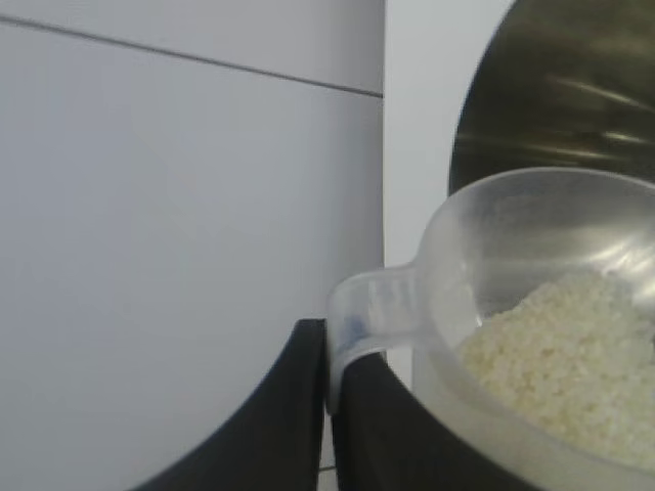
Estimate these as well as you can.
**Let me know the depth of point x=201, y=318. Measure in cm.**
Roughly 48.9 cm

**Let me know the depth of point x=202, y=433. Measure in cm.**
Roughly 47.3 cm

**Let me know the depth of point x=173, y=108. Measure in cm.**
Roughly 50.3 cm

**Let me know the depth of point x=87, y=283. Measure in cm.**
Roughly 44.8 cm

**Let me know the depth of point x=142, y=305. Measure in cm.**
Roughly 46.7 cm

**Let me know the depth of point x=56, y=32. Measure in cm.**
Roughly 44.6 cm

